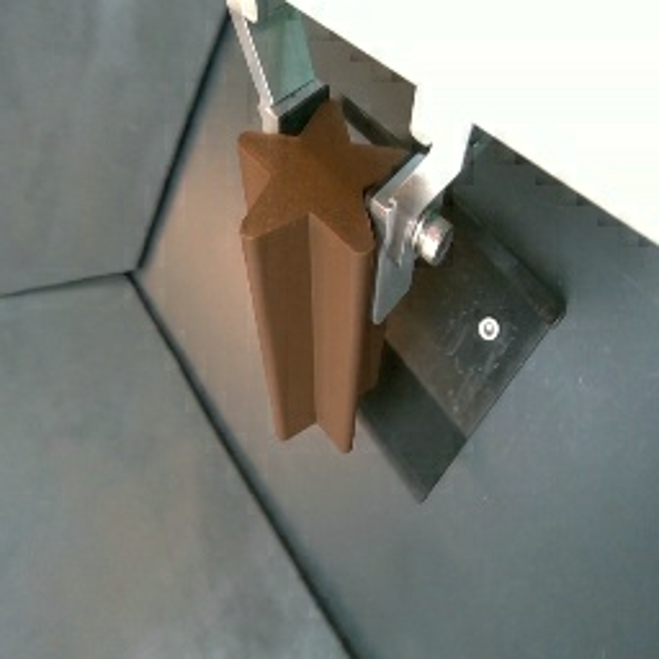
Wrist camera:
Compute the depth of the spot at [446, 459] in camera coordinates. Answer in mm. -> 226 millimetres
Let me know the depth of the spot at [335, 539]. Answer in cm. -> 29.3 centimetres
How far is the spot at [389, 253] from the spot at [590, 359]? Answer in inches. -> 5.9 inches
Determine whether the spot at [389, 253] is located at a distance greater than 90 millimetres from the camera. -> Yes
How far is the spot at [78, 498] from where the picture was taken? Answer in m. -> 0.320 metres
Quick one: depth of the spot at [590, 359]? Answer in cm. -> 20.4 centimetres
